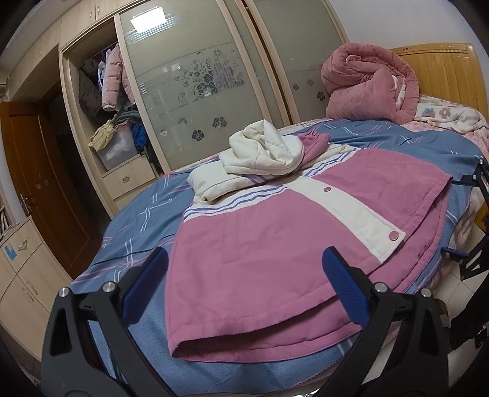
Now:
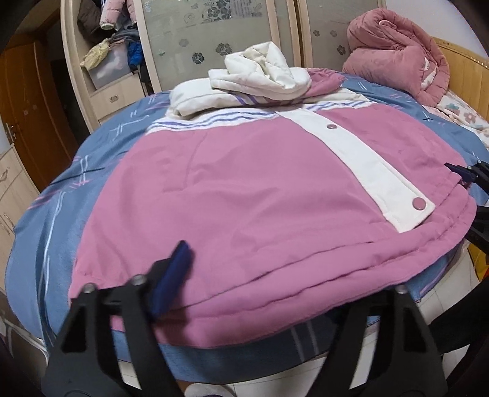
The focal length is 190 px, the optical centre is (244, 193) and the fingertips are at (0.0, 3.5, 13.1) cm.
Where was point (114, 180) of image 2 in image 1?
[179, 261]
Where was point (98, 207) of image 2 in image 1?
[176, 281]
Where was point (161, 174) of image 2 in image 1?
[216, 251]
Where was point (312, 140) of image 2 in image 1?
[315, 207]
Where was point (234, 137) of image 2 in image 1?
[259, 214]
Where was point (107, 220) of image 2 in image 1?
[188, 289]
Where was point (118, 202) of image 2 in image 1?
[191, 275]
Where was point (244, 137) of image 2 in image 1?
[266, 213]
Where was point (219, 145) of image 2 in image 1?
[251, 224]
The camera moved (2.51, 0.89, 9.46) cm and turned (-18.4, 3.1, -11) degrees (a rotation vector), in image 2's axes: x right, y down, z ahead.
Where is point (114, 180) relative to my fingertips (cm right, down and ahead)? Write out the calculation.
Match in image 1: (179, 261)
Lens distortion: too large to triangulate
Estimated depth ~ 18.2 cm
Right of the camera ~ -15.1 cm
Down from the camera ~ -1.5 cm
From the fingertips = (right, down, depth) - fingertips = (-15.1, -1.5, 18.2) - (0.0, 3.5, 13.1) = (-15.1, -5.0, 5.1) cm
Between the fingers? no
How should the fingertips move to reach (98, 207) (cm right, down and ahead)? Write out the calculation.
Match in image 1: (176, 281)
Lens distortion: too large to triangulate
Estimated depth ~ 14.9 cm
Right of the camera ~ -14.7 cm
Down from the camera ~ 1.4 cm
From the fingertips = (right, down, depth) - fingertips = (-14.7, 1.4, 14.9) - (0.0, 3.5, 13.1) = (-14.7, -2.1, 1.8) cm
Between the fingers? no
